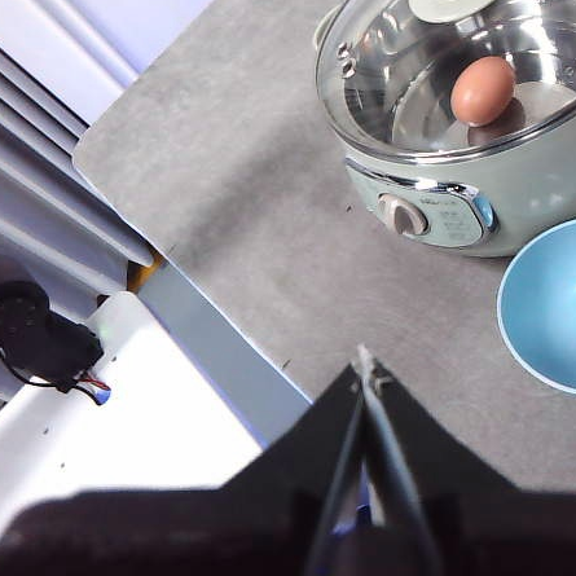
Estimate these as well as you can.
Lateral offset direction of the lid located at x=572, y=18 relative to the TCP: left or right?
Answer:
right
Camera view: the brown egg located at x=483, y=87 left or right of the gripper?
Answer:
right
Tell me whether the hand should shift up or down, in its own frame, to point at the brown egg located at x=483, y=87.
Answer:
up
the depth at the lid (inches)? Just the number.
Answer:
17.7
